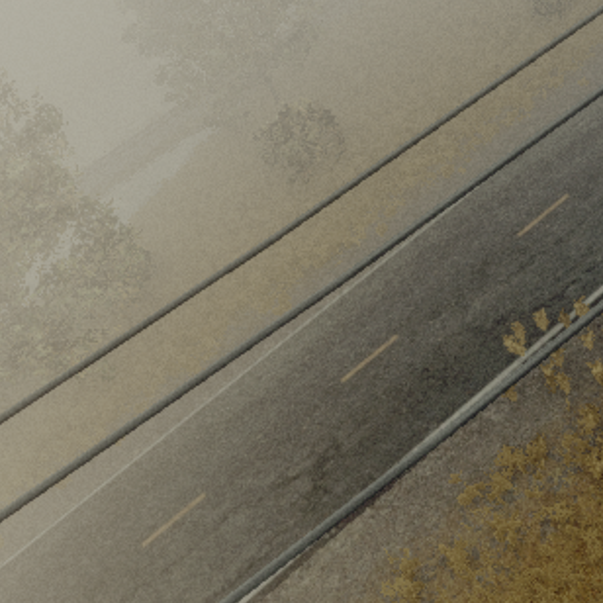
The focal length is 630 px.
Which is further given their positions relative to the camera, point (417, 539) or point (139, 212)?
point (139, 212)

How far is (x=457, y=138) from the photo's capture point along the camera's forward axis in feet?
86.4

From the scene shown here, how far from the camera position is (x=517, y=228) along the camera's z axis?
794 inches

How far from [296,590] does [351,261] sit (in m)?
12.0

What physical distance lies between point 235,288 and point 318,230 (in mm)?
4252

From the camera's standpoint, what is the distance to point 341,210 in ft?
88.7

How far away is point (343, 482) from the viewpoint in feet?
55.7

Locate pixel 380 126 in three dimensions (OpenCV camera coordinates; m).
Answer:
(3.98, -8.74, 30.14)

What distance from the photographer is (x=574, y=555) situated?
13.3 metres

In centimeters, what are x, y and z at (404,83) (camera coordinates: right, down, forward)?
(555, -1173, 3233)

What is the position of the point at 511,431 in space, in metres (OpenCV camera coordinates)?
(5.29, 3.18, 15.70)

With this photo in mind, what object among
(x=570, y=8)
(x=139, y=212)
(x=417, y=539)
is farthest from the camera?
(x=139, y=212)

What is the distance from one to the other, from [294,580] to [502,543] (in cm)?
518

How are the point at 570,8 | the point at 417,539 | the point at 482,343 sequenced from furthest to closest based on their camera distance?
1. the point at 570,8
2. the point at 482,343
3. the point at 417,539

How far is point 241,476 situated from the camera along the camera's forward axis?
18822 millimetres

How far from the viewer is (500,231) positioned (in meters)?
20.5

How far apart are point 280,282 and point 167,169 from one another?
66.5 ft

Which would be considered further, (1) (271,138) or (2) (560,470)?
(1) (271,138)

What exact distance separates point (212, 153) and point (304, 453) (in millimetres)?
25060

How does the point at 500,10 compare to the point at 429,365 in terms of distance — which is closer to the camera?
the point at 429,365

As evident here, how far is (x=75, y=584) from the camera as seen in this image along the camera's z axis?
63.1 feet

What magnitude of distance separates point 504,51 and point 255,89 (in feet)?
67.2

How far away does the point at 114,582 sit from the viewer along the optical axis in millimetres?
18523
